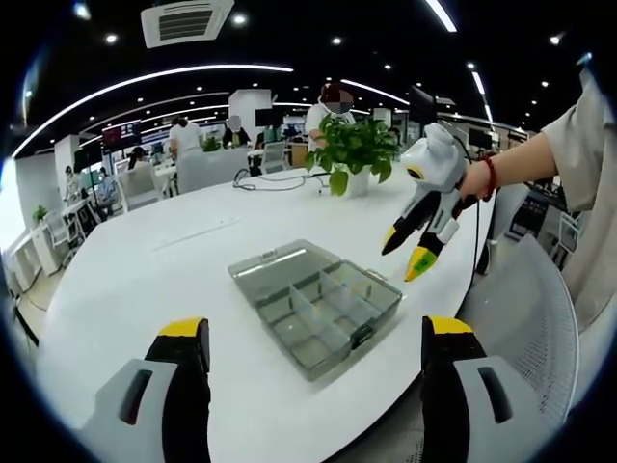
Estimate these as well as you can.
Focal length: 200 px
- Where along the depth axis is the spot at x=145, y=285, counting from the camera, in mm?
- ~300 millimetres.
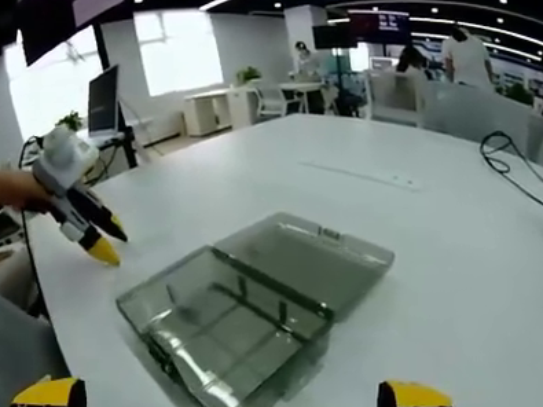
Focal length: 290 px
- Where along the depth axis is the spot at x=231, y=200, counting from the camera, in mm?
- ~510 millimetres.
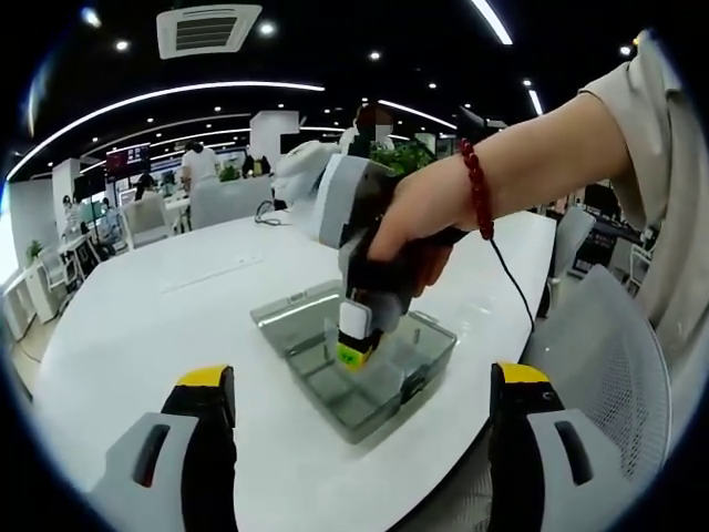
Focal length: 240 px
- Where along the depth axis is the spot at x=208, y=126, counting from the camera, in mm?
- ~4248 millimetres.
